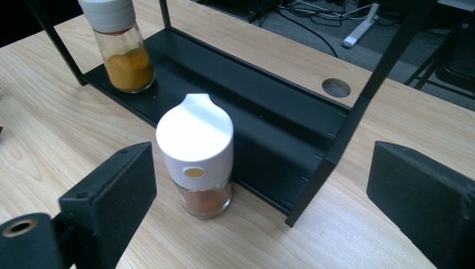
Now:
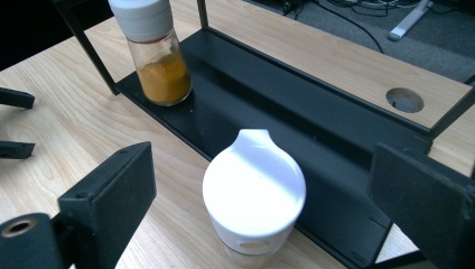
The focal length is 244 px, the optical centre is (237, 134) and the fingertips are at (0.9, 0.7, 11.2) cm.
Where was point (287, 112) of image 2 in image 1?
[238, 97]
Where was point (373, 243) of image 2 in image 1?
[302, 192]
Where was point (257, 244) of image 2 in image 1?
[198, 171]
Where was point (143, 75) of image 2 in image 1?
[110, 65]
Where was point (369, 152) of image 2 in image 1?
[304, 127]
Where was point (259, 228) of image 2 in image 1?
[199, 155]
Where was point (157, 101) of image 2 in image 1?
[123, 89]
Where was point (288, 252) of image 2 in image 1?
[237, 206]
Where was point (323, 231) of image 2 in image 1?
[263, 185]
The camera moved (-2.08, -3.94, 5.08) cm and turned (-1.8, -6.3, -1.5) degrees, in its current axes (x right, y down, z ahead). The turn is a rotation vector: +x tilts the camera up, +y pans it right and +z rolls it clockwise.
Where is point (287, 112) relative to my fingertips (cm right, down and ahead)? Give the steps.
Same point in image 1: (238, 97)
Lens distortion: small
With the camera's turn undone = (238, 97) rotated by (1.8, 6.3, 1.5) degrees = (266, 89)
Disparity in y = 89 - 112 = -23 px
Pixels from centre = 89 - 134 = -45 px
Depth = (focal length * move down - pixels from centre * move ahead) / disparity = (244 * (-3.94) - (-45) * 5.08) / (-23) = (-961.36 - (-228.6)) / (-23) = -732.76 / (-23) = 31.9 cm
Right of the camera = (x - centre x) * depth / focal length = (287 - 237) * 31.9 / 244 = 6.5 cm
Down from the camera = (y - centre y) * depth / focal length = (112 - 134) * 31.9 / 244 = -2.9 cm
From the fingertips = (right, down, depth) - fingertips = (6.5, -2.9, 31.9) - (0.9, 0.7, 11.2) = (5.6, -3.6, 20.7) cm
If I closed now, would that point be between the fingertips? no
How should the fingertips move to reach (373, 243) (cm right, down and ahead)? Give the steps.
Same point in image 1: (302, 192)
Lens distortion: small
With the camera's turn undone = (302, 192) rotated by (1.8, 6.3, 1.5) degrees = (330, 188)
Disparity in y = 188 - 243 = -55 px
Pixels from centre = 188 - 134 = 54 px
Depth = (focal length * move down - pixels from centre * move ahead) / disparity = (244 * (-3.94) - 54 * 5.08) / (-55) = (-961.36 - 274.32) / (-55) = -1235.68 / (-55) = 22.5 cm
Right of the camera ≈ 12.7 cm
Down from the camera ≈ 10.2 cm
From the fingertips = (right, down, depth) - fingertips = (12.7, 10.2, 22.5) - (0.9, 0.7, 11.2) = (11.8, 9.5, 11.3) cm
If I closed now, would that point be between the fingertips? no
